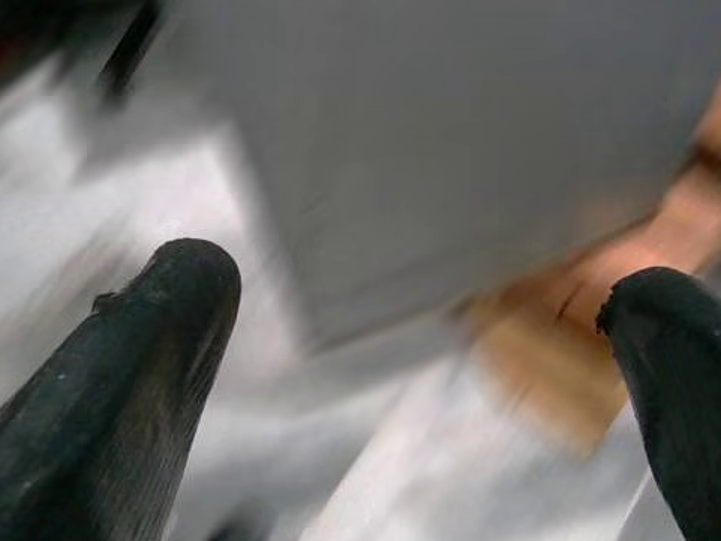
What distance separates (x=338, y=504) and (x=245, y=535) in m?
0.123

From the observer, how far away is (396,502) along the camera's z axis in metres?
0.751

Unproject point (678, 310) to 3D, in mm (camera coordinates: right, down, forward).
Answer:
(44, 6, 82)

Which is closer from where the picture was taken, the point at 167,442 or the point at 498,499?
the point at 167,442

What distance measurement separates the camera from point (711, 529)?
2.89 inches

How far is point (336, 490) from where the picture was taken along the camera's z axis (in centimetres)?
77.2

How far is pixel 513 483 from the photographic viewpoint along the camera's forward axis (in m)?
0.741

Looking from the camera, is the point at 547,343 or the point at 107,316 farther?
the point at 547,343

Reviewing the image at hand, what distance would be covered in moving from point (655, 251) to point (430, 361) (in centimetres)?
32.7

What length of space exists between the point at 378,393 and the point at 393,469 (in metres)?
0.106

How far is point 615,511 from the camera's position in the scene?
2.306ft

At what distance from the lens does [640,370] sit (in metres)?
0.090

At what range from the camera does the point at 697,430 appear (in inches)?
2.97

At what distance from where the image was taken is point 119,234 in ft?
3.435

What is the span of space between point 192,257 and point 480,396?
759 mm

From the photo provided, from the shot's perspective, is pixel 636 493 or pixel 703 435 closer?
pixel 703 435

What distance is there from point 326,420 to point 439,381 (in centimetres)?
16.5

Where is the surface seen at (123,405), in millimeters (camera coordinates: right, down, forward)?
(-25, 14, 64)

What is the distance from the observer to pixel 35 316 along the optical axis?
38.49 inches

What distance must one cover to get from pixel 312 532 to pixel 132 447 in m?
0.749

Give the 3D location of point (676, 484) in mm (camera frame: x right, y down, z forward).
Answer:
(43, 29, 80)
